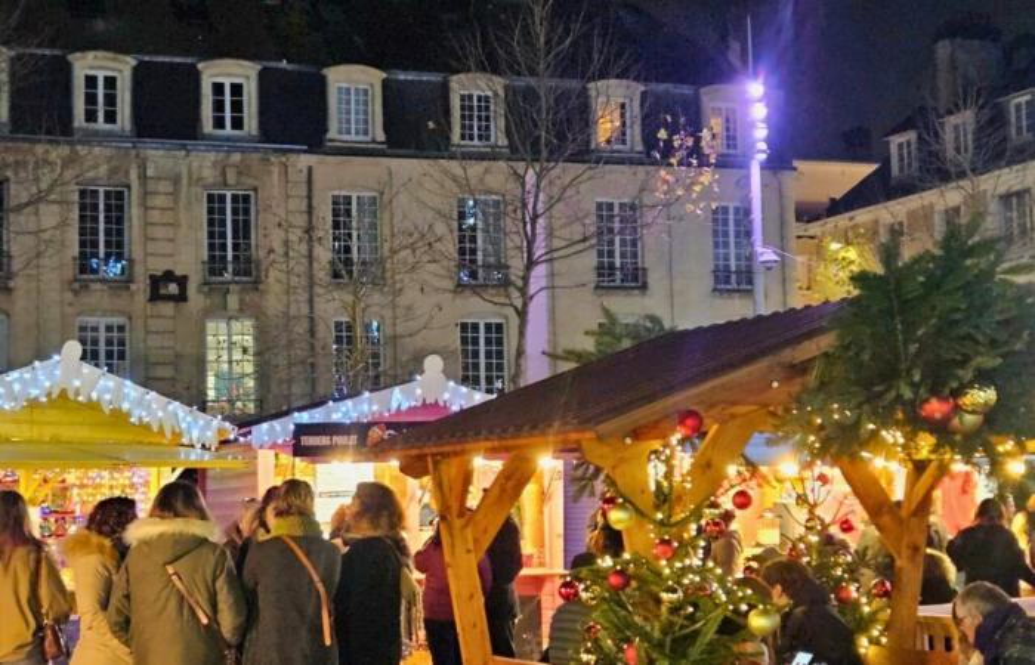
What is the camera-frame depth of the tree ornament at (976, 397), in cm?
686.7
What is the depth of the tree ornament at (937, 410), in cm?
687.9
